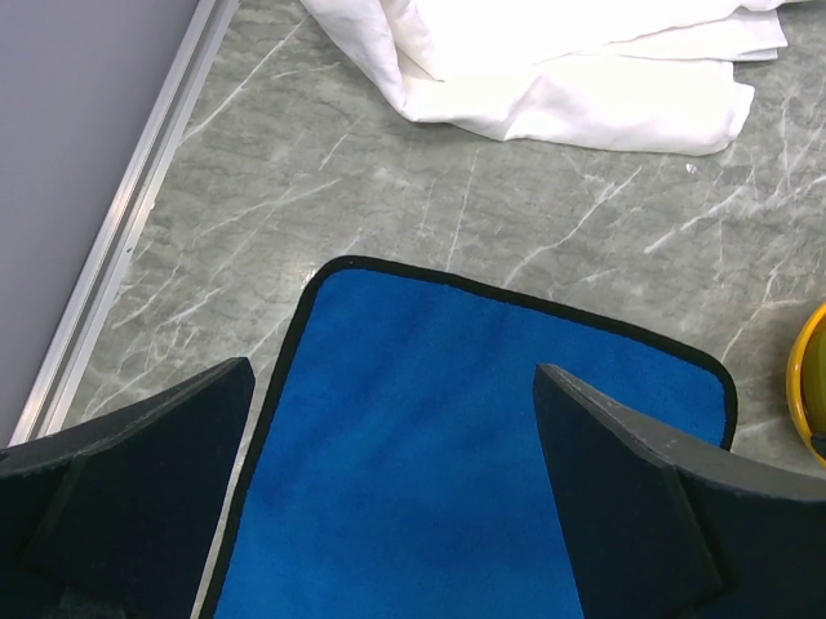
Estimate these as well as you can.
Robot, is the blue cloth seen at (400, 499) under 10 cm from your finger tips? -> nope
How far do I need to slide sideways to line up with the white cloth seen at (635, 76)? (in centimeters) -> right 14.7
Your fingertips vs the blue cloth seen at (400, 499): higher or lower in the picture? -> higher
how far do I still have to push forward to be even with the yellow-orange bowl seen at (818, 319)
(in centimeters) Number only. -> 9.3
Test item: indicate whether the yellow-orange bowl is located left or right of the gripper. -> right
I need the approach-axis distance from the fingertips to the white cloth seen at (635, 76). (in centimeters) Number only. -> 24.3
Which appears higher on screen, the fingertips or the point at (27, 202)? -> the point at (27, 202)
